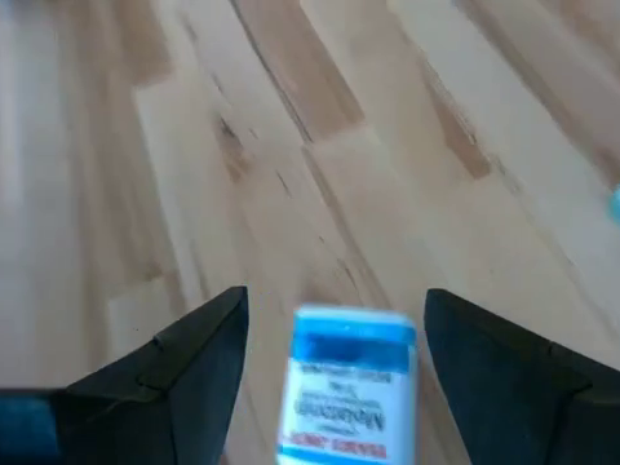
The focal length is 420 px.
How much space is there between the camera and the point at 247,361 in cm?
20.4

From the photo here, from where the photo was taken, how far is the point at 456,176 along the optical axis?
224 millimetres

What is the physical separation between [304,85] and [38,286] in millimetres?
201

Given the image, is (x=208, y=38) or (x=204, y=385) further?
(x=208, y=38)

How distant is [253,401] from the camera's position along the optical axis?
196 mm

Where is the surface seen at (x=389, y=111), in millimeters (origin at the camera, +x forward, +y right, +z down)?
(248, 47, -71)

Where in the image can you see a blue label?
[351, 386]

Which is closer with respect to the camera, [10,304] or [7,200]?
[10,304]

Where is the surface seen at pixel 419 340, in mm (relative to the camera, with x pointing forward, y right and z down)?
(194, 51, 50)

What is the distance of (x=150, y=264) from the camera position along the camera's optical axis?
23.5 cm

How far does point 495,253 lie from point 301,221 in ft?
0.33

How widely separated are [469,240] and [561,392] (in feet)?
0.51

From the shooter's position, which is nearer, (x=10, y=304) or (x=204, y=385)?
(x=204, y=385)

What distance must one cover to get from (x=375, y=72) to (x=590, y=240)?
0.15 metres

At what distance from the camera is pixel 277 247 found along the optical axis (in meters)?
0.23

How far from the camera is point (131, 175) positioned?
0.26 meters

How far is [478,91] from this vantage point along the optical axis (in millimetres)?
243

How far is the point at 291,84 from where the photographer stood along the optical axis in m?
0.27
